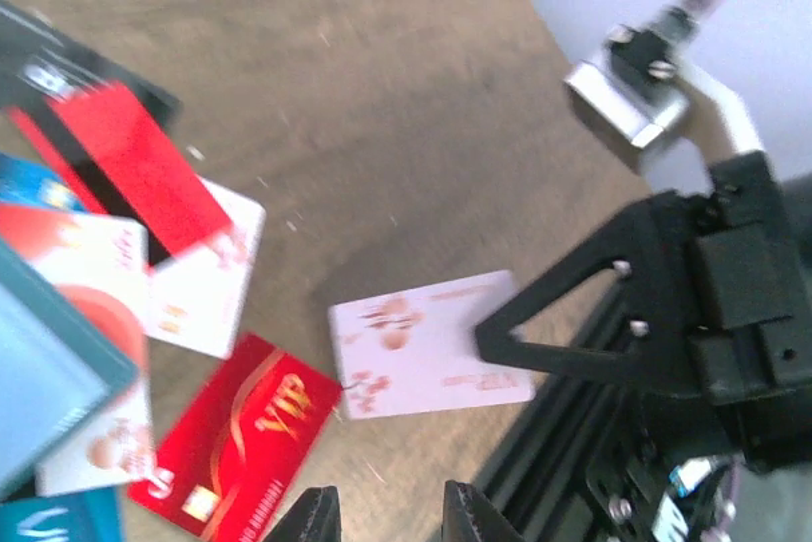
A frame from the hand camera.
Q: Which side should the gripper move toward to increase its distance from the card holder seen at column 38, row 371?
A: Right
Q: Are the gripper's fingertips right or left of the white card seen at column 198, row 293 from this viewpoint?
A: Right
